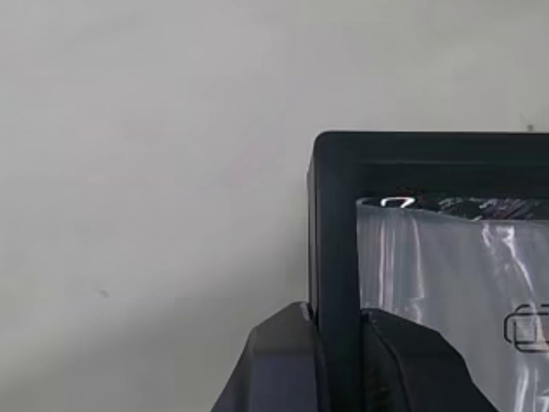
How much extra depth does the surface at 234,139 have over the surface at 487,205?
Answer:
The offset in depth of the surface at 234,139 relative to the surface at 487,205 is 2.5 centimetres.
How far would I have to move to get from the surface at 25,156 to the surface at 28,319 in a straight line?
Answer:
The distance separating the surface at 25,156 and the surface at 28,319 is roughly 3.4 centimetres.
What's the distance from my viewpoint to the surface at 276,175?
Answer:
The z-distance from the camera to the surface at 276,175 is 12.9 centimetres.
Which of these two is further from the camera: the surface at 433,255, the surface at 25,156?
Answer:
Depth comparison of the surface at 433,255 and the surface at 25,156: the farther is the surface at 25,156.
